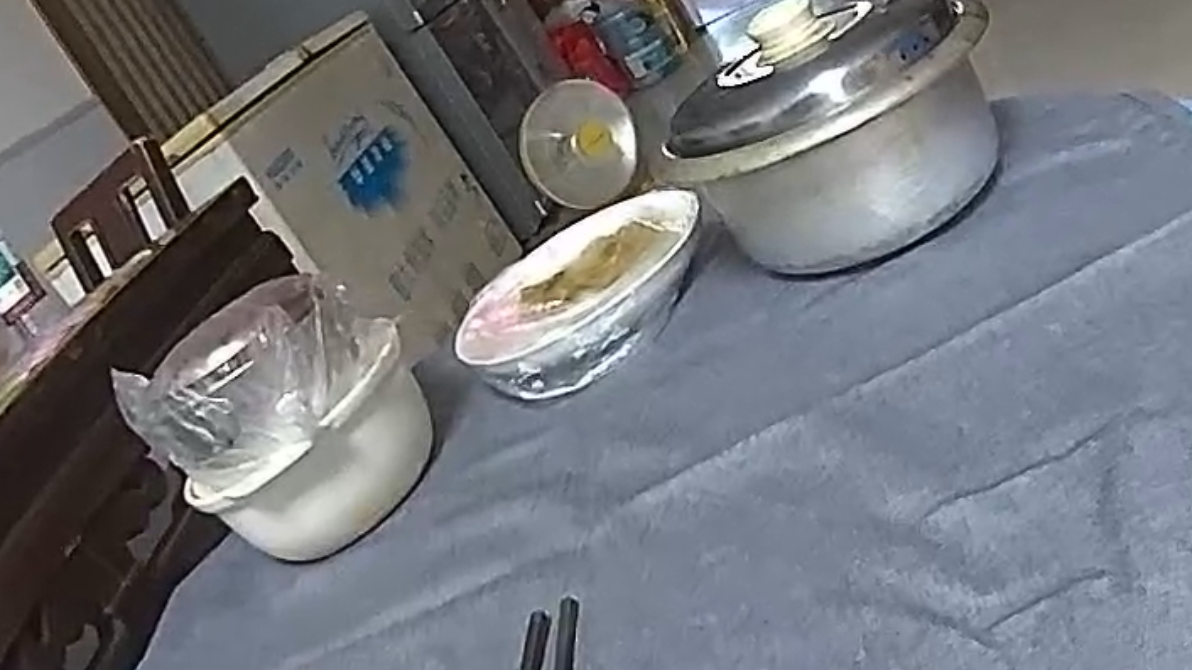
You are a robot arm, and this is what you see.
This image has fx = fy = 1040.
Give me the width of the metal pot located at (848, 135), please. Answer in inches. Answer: 7.6 inches
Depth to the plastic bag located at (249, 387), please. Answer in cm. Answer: 58.6 centimeters
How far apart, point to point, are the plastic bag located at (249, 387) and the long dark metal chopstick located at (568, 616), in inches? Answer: 10.6 inches
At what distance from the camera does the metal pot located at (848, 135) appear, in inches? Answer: 20.7 inches
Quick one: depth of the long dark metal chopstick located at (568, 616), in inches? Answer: 18.2 inches
